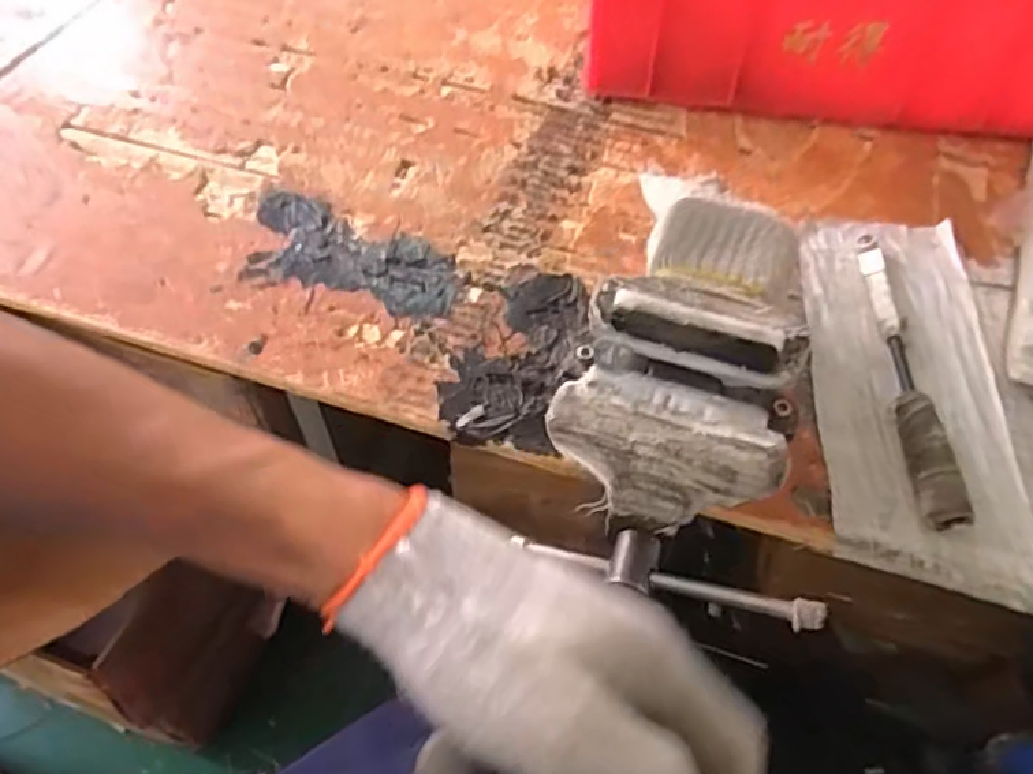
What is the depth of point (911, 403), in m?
0.51
